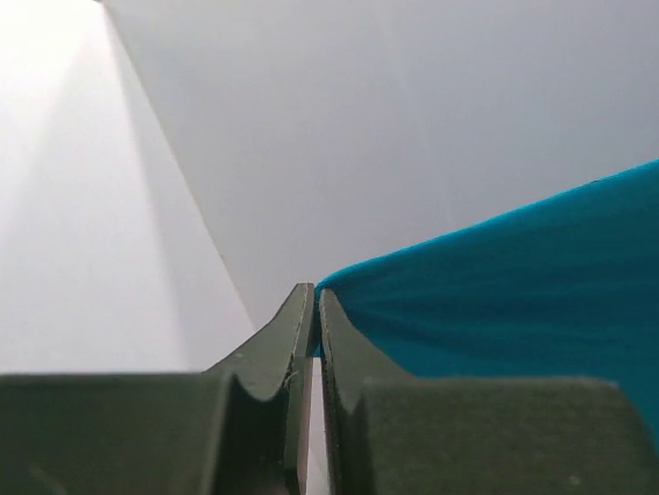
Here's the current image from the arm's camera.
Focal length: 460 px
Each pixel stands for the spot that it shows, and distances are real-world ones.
The segment joining the spot at (x=240, y=352) and the spot at (x=333, y=338) has a length of 2 cm.
The spot at (x=179, y=315) lies at roughly 60 cm from the camera.
Between the spot at (x=333, y=338) and the spot at (x=288, y=264), the greater distance from the camera belongs to the spot at (x=288, y=264).
Depth comparison of the spot at (x=496, y=297) and the spot at (x=383, y=154): the farther is the spot at (x=383, y=154).
Depth-wise, of the spot at (x=240, y=352) and the spot at (x=575, y=85), the nearer is the spot at (x=240, y=352).
